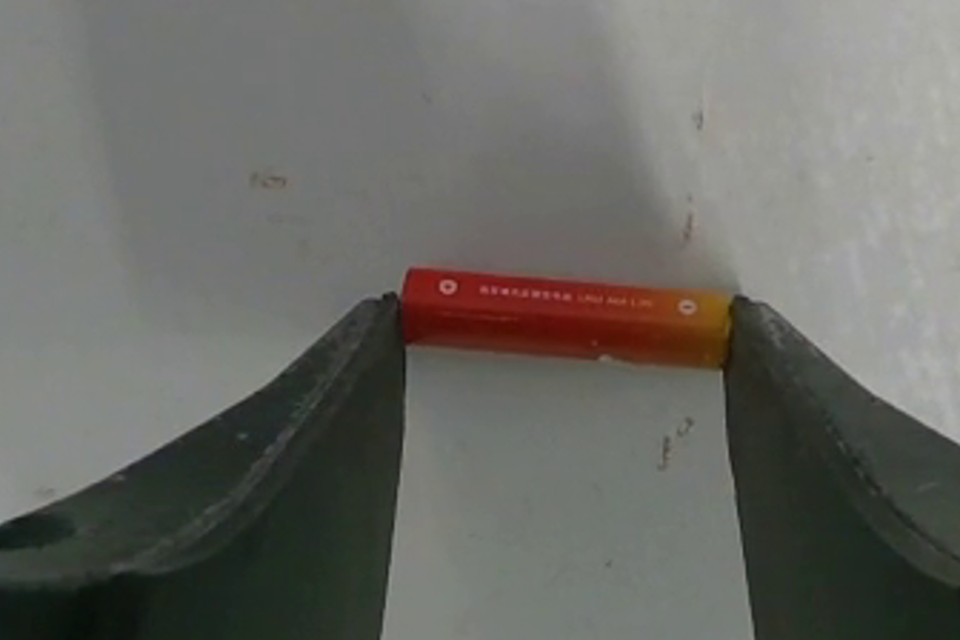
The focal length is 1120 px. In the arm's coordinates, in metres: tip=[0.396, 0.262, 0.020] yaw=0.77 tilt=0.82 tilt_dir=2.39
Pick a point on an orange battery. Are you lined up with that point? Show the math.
Orange battery: at (458, 310)
Going straight down, the gripper lands at: (566, 330)
Gap right in the image: about -0.013 m
Gap up in the image: about 0.003 m
Image right, in the arm's axes = (cos(yaw), sin(yaw)) = (cos(0.77), sin(0.77)) = (0.718, 0.696)
Image up, in the arm's axes = (-sin(yaw), cos(yaw)) = (-0.696, 0.718)
Move = gap right * image right + gap up * image up = -0.013 * (0.718, 0.696) + 0.003 * (-0.696, 0.718) = (-0.011, -0.007) m
Target = tip + move = (0.396, 0.262) + (-0.011, -0.007) = (0.385, 0.255) m
Distance to move = sqrt((-0.011)^2 + (-0.007)^2) = 0.013 m
Lined up (within 0.02 m)? 0.013 < 0.02, so yes
